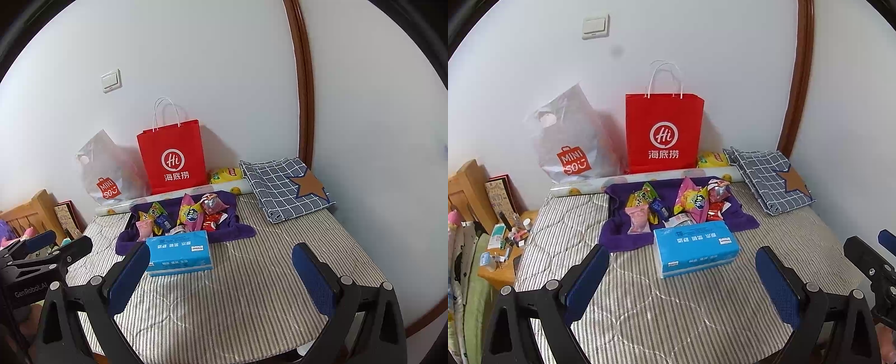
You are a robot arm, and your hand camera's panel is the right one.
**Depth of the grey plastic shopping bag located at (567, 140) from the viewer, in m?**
From the lens, the grey plastic shopping bag located at (567, 140) is about 0.448 m away.

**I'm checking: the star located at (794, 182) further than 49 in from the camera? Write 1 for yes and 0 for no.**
0

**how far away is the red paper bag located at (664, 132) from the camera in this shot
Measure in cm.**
The camera is separated from the red paper bag located at (664, 132) by 54.9 cm.

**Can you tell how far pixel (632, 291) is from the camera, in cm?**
Pixel (632, 291) has a depth from the camera of 29.6 cm.

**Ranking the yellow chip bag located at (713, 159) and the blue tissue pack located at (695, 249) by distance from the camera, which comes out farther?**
Of the yellow chip bag located at (713, 159) and the blue tissue pack located at (695, 249), the camera is farther from the yellow chip bag.

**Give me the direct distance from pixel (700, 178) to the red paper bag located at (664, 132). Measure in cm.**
The estimated distance from the red paper bag located at (664, 132) to pixel (700, 178) is 18.0 cm.

